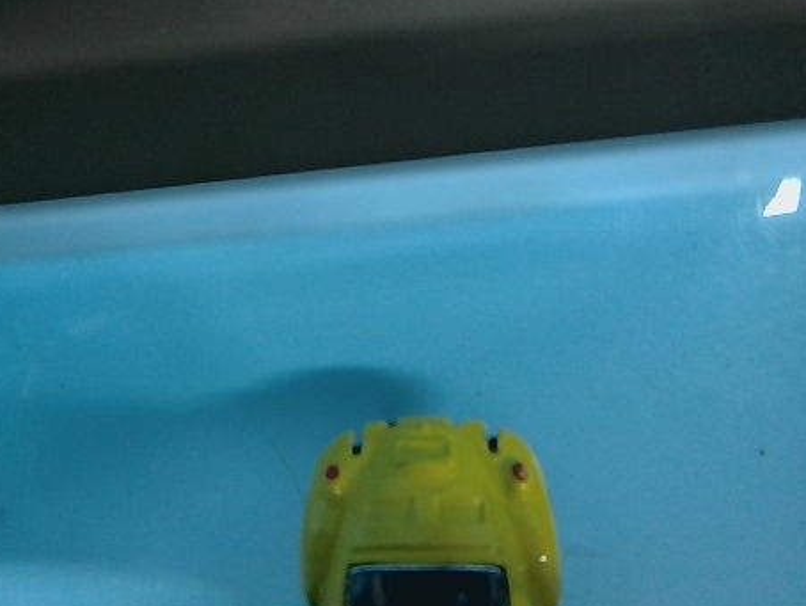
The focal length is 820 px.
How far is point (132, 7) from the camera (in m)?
0.168
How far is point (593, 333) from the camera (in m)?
0.174
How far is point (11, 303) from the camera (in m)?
0.180
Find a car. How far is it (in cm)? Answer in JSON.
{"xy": [426, 539], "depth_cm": 12.4}
